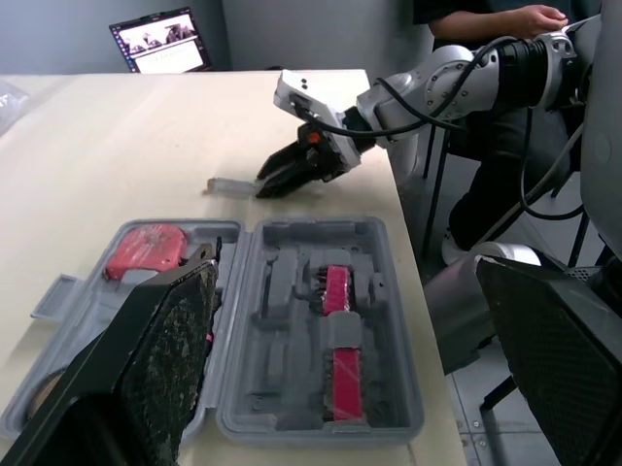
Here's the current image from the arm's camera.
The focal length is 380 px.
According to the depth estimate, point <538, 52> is 0.314 metres from the camera.
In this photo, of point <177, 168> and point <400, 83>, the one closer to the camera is point <400, 83>.
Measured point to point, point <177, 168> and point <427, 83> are 0.304 metres apart.
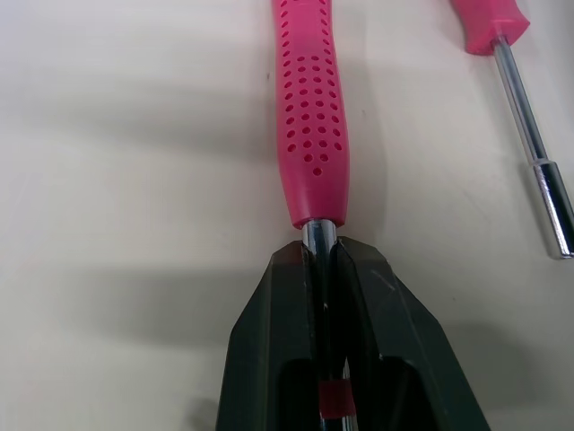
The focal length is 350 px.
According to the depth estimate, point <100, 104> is 0.114 metres from the camera.
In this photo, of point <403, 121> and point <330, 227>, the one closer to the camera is point <330, 227>.
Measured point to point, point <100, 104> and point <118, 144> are 0.017 metres apart.
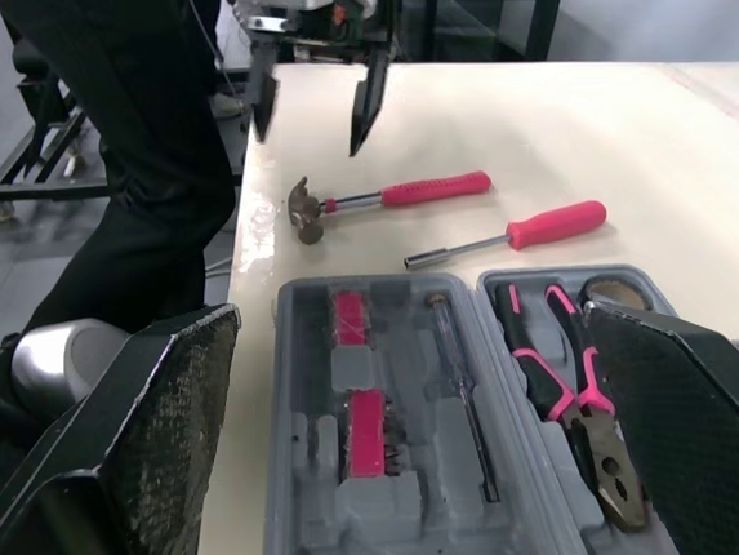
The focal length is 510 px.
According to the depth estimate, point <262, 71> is 0.352 metres from the camera.
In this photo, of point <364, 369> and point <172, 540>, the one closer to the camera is point <172, 540>.
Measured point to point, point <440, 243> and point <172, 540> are 0.348 metres apart.
